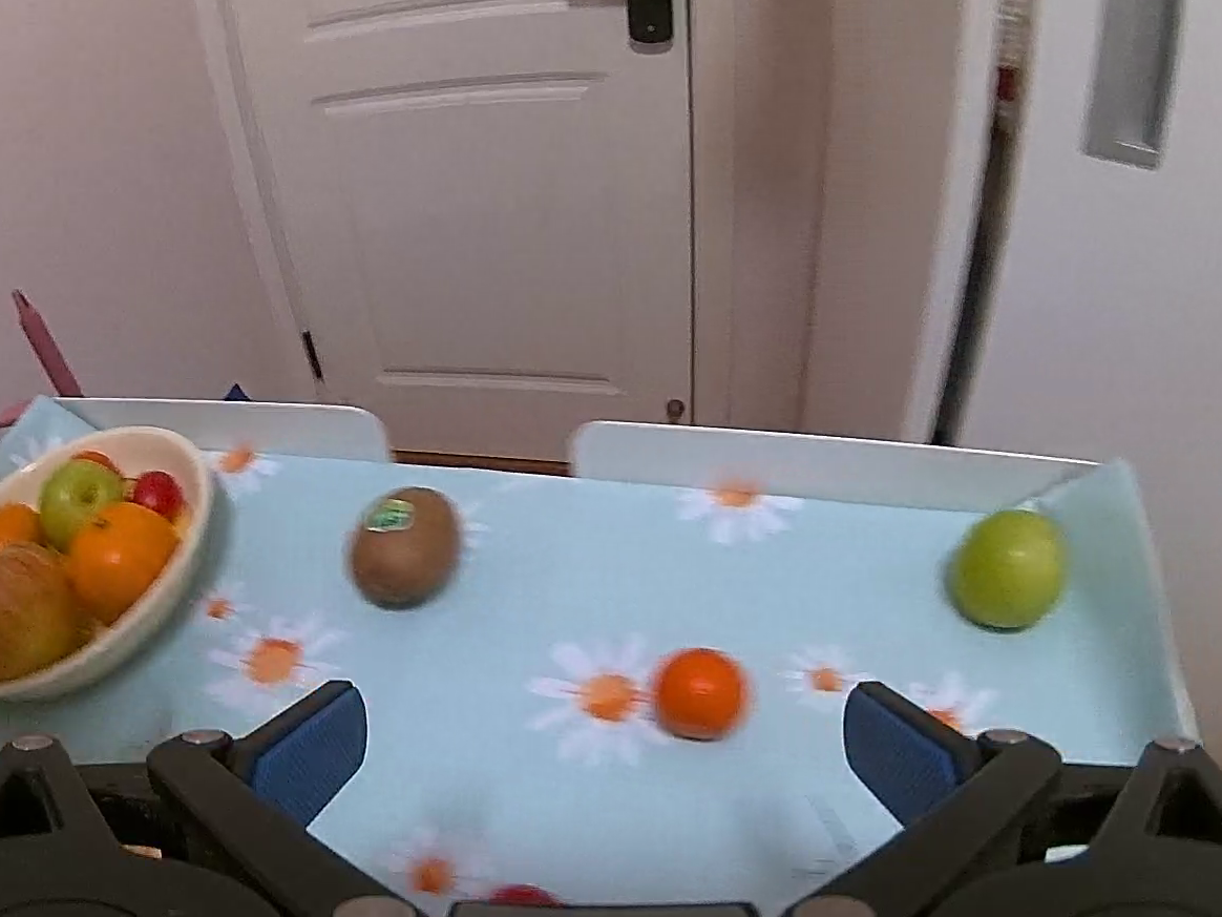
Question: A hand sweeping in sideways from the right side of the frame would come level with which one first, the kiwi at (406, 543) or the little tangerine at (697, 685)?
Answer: the little tangerine

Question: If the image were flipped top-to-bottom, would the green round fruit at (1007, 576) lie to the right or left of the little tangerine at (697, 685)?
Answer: right

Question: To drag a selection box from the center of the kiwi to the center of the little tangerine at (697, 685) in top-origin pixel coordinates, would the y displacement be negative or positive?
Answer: positive

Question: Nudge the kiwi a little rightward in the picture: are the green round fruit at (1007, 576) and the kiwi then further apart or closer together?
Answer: closer together

